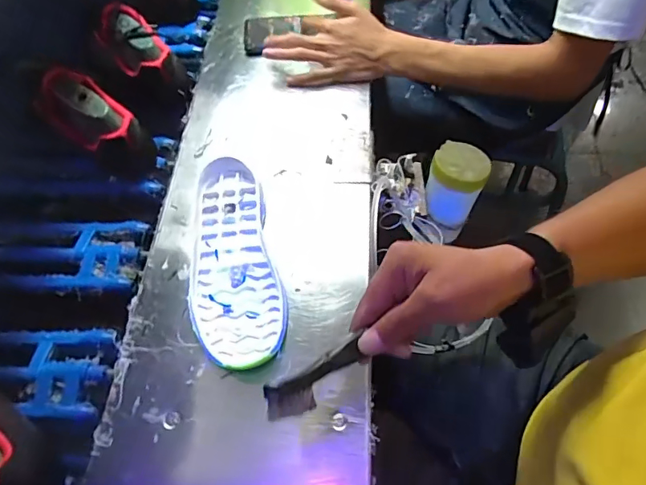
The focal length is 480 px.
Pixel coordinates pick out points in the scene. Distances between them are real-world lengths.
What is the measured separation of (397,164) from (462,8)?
15.31 inches

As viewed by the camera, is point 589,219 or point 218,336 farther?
point 218,336

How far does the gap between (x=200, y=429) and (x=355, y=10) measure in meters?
0.533

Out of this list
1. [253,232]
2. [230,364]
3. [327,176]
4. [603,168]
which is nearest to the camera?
[230,364]

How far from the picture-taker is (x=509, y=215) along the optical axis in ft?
3.097

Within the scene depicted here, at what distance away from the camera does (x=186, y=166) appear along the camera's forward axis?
23.68 inches

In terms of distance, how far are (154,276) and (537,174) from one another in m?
0.689

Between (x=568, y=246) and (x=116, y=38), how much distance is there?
59.2 centimetres

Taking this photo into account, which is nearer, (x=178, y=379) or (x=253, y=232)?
(x=178, y=379)

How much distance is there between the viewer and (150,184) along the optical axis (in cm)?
63.2

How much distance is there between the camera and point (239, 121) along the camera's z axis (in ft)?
2.077

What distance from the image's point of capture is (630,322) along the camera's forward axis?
0.627 m

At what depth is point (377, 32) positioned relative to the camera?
0.626 meters

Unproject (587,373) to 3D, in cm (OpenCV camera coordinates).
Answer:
(22.4, 11.2, 39.2)

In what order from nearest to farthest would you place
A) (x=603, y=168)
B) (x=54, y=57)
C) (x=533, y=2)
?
(x=533, y=2), (x=54, y=57), (x=603, y=168)

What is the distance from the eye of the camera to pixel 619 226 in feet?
1.173

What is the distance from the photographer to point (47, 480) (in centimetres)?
41.2

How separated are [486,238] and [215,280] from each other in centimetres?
65.9

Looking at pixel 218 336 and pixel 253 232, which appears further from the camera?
pixel 253 232

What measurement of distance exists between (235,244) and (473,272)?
0.901 feet

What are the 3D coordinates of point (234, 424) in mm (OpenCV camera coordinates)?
(-78, 163, 438)

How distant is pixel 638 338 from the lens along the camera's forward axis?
0.384m

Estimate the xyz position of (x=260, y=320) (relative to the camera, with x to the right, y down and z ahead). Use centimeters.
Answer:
(-6.1, 7.7, 47.7)
